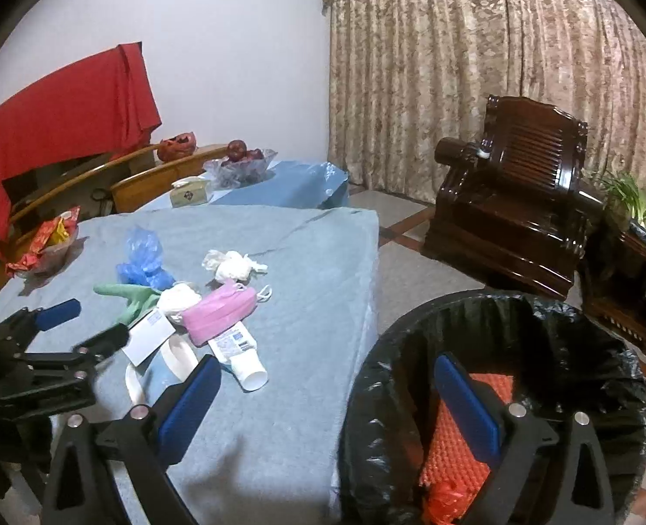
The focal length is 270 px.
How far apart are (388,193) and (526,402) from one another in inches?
88.11

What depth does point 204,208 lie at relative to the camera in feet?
2.103

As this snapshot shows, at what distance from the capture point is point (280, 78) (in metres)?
1.869

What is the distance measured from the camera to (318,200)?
950 millimetres

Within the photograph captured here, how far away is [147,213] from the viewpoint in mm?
685

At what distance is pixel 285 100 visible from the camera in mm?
2004

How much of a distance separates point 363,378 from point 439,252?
48.38 inches

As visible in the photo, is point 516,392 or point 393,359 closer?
point 393,359

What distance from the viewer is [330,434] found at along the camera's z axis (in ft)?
0.560

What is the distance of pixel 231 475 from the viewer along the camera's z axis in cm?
14.7

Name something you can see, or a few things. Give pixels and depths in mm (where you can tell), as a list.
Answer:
- dark armchair (513, 200): 1203 mm
- white tube (239, 357): 229 mm
- pink mask (219, 314): 271 mm
- black-lined trash bin (586, 342)

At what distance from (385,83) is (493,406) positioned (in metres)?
2.423

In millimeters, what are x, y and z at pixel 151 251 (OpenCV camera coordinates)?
(-248, -20, 329)

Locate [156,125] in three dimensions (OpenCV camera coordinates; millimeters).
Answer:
(-941, -789, 1147)

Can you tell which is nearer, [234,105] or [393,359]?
[393,359]

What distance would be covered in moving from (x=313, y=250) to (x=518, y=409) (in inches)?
15.13

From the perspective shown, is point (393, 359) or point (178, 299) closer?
point (393, 359)

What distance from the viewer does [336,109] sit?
7.597 ft
